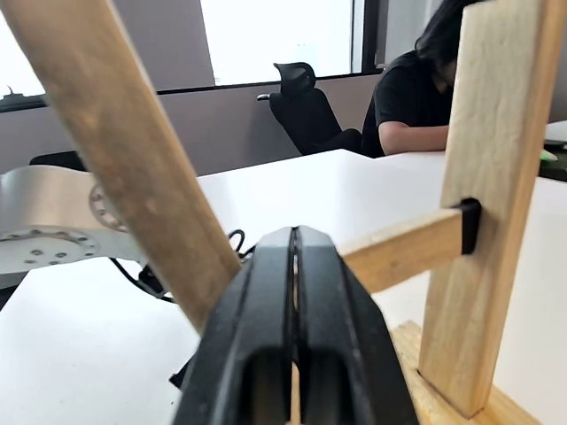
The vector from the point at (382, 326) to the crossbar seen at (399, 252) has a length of 56 mm.
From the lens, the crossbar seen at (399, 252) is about 113 mm away.
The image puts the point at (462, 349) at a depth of 154 mm.
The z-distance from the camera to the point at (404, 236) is 111 mm.
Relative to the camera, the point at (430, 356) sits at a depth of 175 mm.
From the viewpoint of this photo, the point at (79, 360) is 233 mm away.
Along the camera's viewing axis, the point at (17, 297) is 322 mm out.
